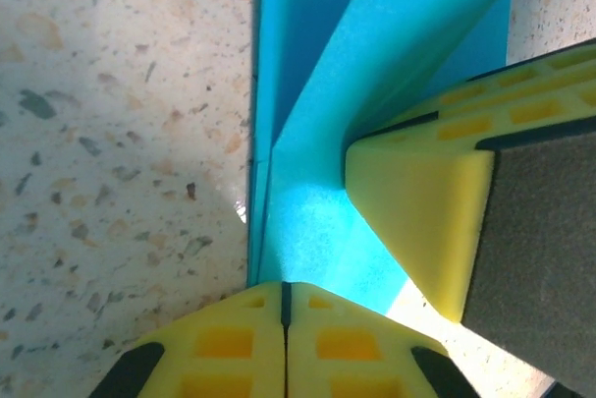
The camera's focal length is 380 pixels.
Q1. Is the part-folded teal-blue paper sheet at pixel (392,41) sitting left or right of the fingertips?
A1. right

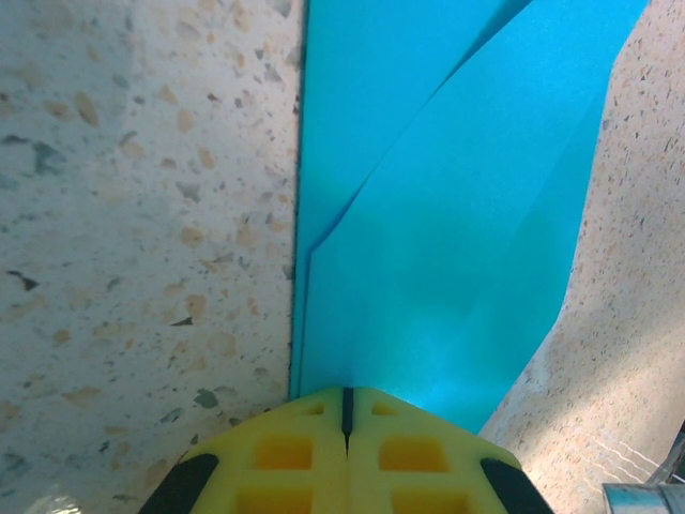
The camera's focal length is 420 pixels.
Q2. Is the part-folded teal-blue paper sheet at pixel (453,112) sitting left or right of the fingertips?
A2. right

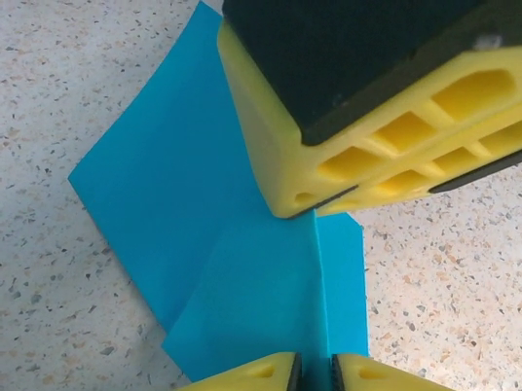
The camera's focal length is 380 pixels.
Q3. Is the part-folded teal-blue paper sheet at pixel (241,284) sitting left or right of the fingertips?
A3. left

